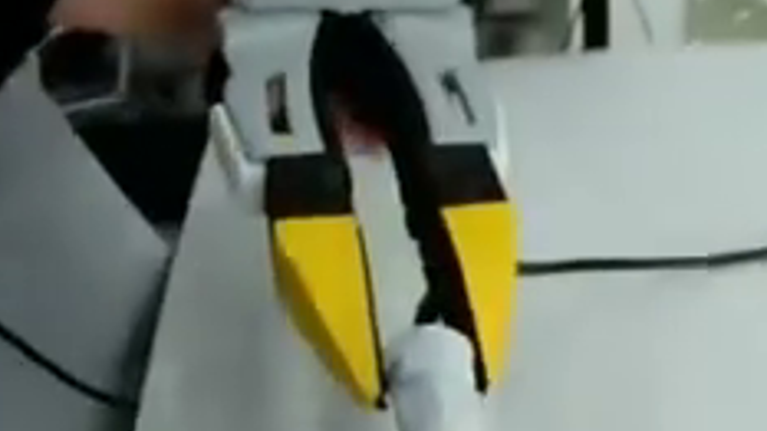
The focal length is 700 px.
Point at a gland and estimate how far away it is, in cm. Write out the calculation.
Location: (426, 383)
Edge pixels: (386, 405), (475, 380)
Apparent size = √((475 − 386)² + (405 − 380)²) = 92 px
True size ≈ 2.2 cm
Depth = focal length × true size / apparent size = 700 × 2.2 / 92 = 16.7 cm
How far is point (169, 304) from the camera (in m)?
0.37
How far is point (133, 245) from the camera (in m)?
0.40
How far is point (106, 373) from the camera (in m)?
0.32
